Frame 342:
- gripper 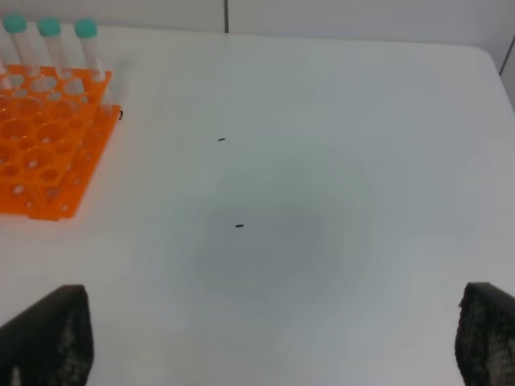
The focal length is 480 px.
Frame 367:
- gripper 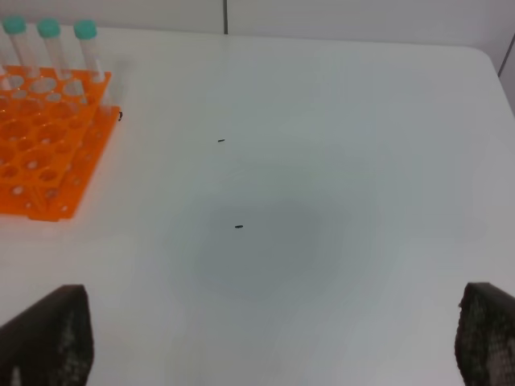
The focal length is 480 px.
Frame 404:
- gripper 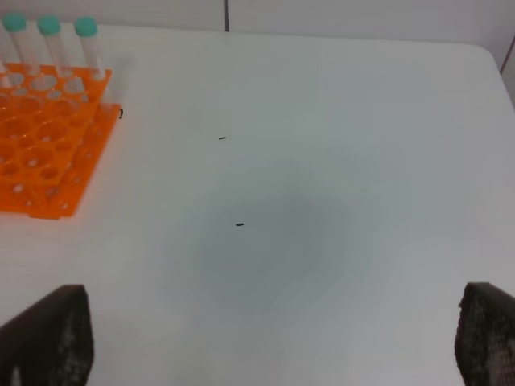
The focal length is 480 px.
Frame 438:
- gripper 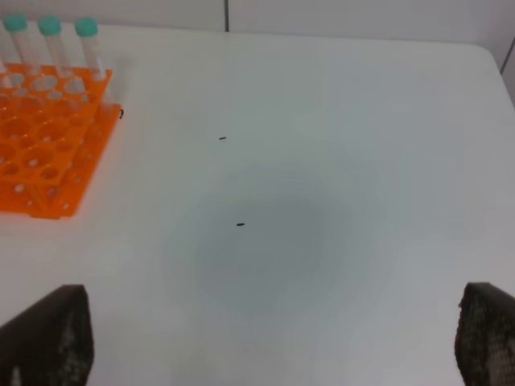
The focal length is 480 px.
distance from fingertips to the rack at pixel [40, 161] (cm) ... 39.5
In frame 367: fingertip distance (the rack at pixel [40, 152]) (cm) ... 39.9
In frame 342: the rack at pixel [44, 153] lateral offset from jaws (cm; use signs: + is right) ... -20.0
